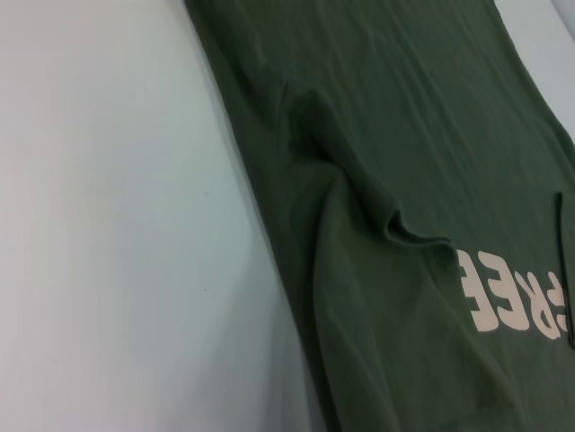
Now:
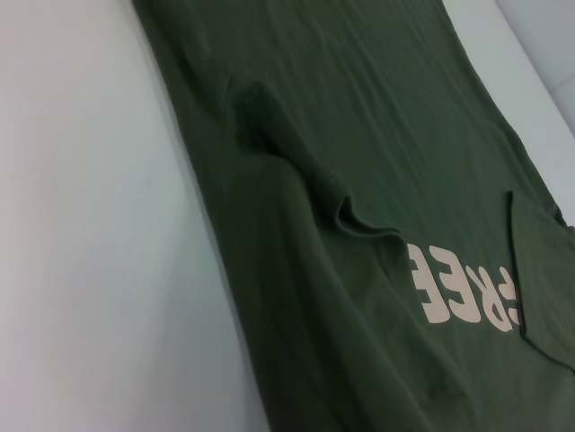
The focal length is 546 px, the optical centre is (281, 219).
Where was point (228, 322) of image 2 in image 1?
[282, 331]
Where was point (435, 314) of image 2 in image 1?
[483, 322]
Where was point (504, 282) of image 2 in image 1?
[553, 287]
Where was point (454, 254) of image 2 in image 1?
[502, 259]
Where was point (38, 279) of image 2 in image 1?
[108, 290]
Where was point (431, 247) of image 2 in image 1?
[480, 253]
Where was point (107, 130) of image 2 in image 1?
[168, 141]
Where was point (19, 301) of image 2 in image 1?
[92, 311]
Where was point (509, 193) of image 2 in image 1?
[559, 194]
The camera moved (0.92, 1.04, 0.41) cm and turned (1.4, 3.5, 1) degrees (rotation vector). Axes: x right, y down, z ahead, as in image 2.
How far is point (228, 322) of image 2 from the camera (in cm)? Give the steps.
Same point in image 1: (282, 331)
Lens distortion: small
With the camera's turn undone = (282, 331) rotated by (-1.4, -3.5, -1) degrees = (251, 345)
Parallax in x = 251 − 228 = 23 px
Pixels from centre = 251 − 281 = -30 px
Depth = (focal length × move right − pixels from centre × move ahead) / parallax = (546 × 0.92 − (-30) × 0.41) / 23 = (502.32 − (-12.3)) / 23 = 514.62 / 23 = 22.4 cm
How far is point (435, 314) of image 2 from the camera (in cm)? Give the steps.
Same point in image 1: (483, 322)
Lens distortion: small
With the camera's turn undone = (483, 322) rotated by (-1.4, -3.5, -1) degrees = (449, 330)
Parallax in y = 330 − 314 = 16 px
Pixels from centre = 330 − 219 = 111 px
Depth = (focal length × move down − pixels from centre × move ahead) / parallax = (546 × 1.04 − 111 × 0.41) / 16 = (567.84 − 45.51) / 16 = 522.33 / 16 = 32.6 cm
